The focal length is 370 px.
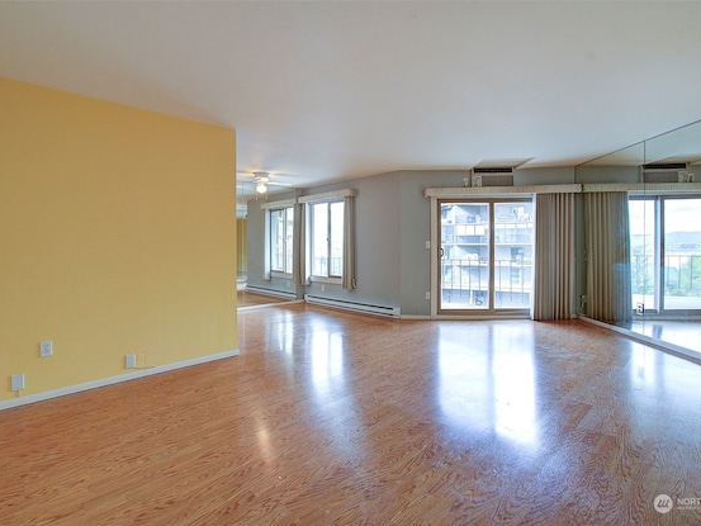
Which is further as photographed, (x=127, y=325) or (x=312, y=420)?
(x=127, y=325)

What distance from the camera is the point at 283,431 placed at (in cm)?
233

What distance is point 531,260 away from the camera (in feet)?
19.2

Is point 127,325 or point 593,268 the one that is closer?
point 127,325

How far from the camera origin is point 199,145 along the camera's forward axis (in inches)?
140

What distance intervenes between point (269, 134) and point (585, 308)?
5221 millimetres

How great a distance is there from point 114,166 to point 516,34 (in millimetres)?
3137

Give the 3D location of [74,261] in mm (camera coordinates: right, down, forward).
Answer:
(-2208, -10, 2885)

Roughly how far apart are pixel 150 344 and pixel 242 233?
129 inches

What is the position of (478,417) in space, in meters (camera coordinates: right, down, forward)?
(0.87, 1.05, 2.54)

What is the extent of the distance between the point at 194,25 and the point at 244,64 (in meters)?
0.45

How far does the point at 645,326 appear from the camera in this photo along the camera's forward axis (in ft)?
15.5

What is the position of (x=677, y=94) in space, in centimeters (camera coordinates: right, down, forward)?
(265, -137, 306)

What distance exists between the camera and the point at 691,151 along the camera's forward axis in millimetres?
4365

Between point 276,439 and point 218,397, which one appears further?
point 218,397

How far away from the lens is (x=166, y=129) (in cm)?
335

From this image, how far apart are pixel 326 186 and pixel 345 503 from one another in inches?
238

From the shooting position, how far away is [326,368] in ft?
11.6

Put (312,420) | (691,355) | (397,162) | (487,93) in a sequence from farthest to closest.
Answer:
(397,162)
(691,355)
(487,93)
(312,420)

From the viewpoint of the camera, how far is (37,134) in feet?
8.92

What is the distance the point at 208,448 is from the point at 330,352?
2.01 metres

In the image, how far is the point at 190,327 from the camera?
11.7ft

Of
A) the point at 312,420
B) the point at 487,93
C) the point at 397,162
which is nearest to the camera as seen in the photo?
the point at 312,420
